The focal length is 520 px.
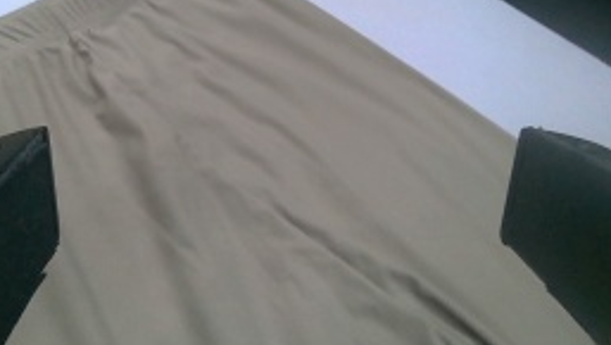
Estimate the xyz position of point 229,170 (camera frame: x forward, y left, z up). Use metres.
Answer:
(0.263, 0.040, 0.001)

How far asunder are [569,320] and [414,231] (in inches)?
3.53

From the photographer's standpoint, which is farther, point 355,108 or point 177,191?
point 355,108

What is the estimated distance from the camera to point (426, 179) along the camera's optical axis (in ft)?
1.030

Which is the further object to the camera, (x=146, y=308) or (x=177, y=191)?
(x=177, y=191)

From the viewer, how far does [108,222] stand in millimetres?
221

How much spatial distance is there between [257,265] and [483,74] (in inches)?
9.77

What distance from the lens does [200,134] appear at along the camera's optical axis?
0.881 feet

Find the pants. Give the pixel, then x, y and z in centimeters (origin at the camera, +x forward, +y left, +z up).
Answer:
(234, 167), at (26.5, 3.7, 0.3)

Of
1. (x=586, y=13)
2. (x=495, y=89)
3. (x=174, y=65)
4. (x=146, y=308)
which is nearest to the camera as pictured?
(x=146, y=308)

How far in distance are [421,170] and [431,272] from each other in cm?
6.6

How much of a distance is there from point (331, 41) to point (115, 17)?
14.6 cm

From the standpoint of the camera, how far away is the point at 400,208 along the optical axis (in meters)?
0.294

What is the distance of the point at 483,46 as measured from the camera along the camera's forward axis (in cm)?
42.2

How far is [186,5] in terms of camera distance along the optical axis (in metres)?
0.322

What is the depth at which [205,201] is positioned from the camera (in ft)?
0.811

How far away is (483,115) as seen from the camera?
0.371 metres

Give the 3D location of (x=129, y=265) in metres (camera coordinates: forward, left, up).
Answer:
(0.214, 0.075, -0.040)
